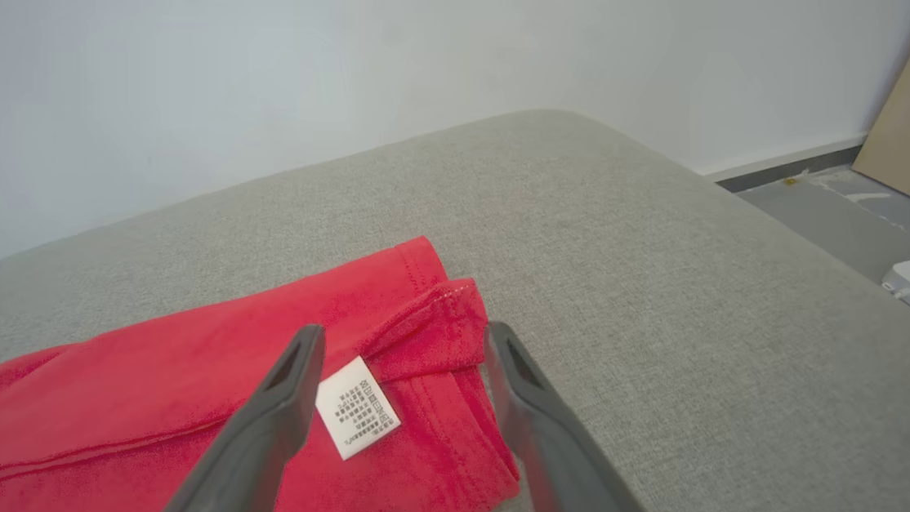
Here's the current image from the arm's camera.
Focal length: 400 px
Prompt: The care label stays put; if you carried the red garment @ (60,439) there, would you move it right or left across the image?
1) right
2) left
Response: 1

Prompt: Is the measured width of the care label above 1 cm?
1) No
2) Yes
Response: 2

